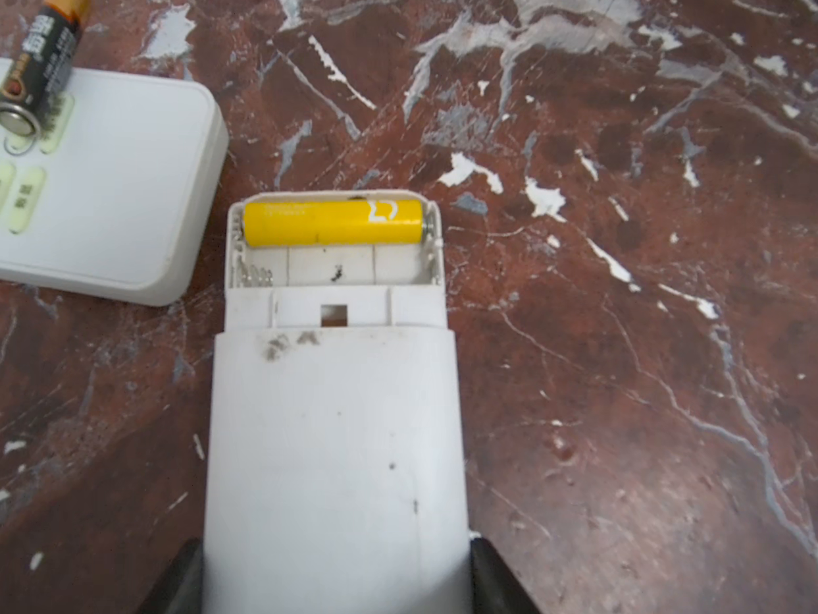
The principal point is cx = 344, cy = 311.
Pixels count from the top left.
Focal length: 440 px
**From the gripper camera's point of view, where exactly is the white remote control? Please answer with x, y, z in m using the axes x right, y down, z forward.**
-0.002, 0.023, 0.087

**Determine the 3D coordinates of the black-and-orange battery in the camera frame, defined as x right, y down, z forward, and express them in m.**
-0.073, -0.060, 0.108

